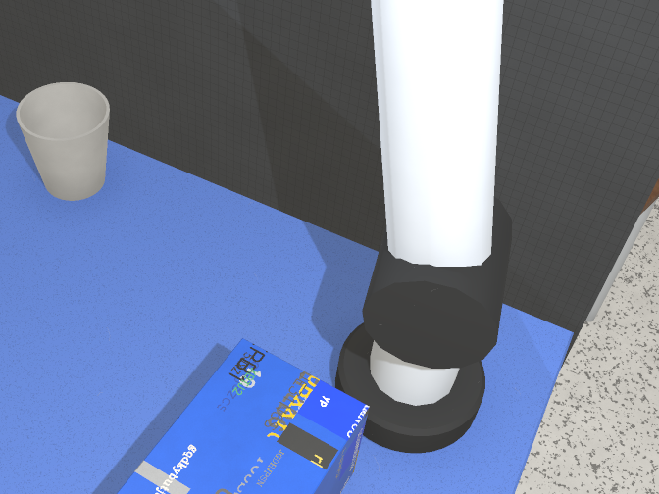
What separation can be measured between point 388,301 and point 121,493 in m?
0.21

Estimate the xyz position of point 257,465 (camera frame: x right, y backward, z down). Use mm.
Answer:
(-48, -583, 145)

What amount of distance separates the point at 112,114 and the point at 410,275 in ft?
1.79

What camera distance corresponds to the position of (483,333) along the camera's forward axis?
0.59 m

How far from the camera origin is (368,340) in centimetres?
74.0

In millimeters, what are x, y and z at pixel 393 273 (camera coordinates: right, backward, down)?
(43, -588, 18)

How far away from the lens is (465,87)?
1.581ft

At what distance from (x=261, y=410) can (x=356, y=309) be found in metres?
0.21

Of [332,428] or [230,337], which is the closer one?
[332,428]

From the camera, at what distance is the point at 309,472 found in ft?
1.91

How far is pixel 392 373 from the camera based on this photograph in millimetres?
685

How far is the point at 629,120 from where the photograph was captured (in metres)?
0.72

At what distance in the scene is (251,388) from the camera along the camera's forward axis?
0.62 metres

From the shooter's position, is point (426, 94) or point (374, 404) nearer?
point (426, 94)

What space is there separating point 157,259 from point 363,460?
0.27m

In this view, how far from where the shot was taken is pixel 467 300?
1.885 feet

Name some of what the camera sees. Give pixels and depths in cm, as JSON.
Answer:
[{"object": "cup", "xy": [67, 118], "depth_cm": 86.6}]
